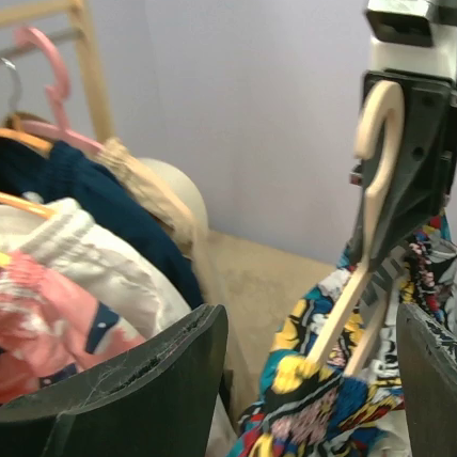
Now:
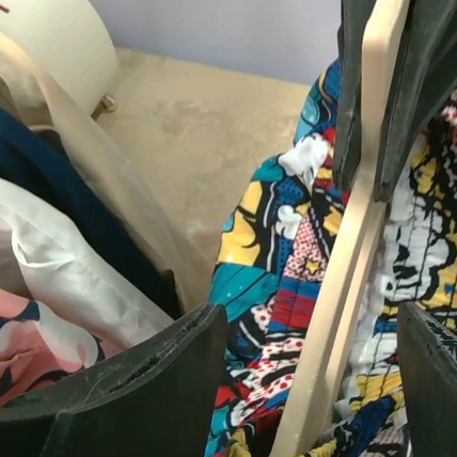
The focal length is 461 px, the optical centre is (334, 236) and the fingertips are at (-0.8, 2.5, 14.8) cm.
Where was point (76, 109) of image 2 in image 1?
[206, 248]
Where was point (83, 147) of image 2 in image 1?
[205, 272]
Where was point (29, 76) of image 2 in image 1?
[189, 225]
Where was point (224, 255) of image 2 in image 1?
[275, 346]
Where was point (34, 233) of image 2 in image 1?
[171, 311]
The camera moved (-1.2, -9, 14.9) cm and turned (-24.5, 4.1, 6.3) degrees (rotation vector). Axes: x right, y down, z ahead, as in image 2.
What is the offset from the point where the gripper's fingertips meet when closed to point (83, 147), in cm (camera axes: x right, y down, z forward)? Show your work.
In image 1: (205, 272)
Lens distortion: small
Without the rotation = (205, 272) rotated by (24.5, -4.1, -6.3) degrees = (154, 84)
Parallax in x = 154 − 83 = 71 px
Pixels from centre = 154 − 334 = -180 px
Depth = (focal length × move right − pixels from centre × move ahead) ÷ parallax = (461 × (-1.2) − (-180) × 14.9) ÷ 71 = (-553.2 − (-2682)) ÷ 71 = 2128.8 ÷ 71 = 30.0 cm
Right of the camera ≈ -16.5 cm
Down from the camera ≈ -5.8 cm
From the fingertips = (right, down, depth) − fingertips = (-16.5, -5.8, 30.0) − (-0.8, 2.5, 14.8) = (-15.7, -8.3, 15.2) cm
Would closing now pinch that exact spot? no
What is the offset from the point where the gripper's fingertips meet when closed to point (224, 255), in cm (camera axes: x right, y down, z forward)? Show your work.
In image 1: (275, 346)
Lens distortion: small
Without the rotation = (275, 346) rotated by (24.5, -4.1, -6.3) degrees = (243, 154)
Parallax in y = 154 − 255 = -101 px
Pixels from centre = 154 − 236 = -82 px
Depth = (focal length × move down − pixels from centre × move ahead) ÷ parallax = (461 × (-9) − (-82) × 14.9) ÷ (-101) = (-4149 − (-1221.8)) ÷ (-101) = -2927.2 ÷ (-101) = 29.0 cm
Right of the camera = (x − centre x) × depth ÷ focal length = (224 − 334) × 29.0 ÷ 461 = -6.9 cm
Down from the camera = (y − centre y) × depth ÷ focal length = (255 − 236) × 29.0 ÷ 461 = 1.2 cm
From the fingertips = (right, down, depth) − fingertips = (-6.9, 1.2, 29.0) − (-0.8, 2.5, 14.8) = (-6.1, -1.3, 14.2) cm
Would closing now pinch that exact spot? no
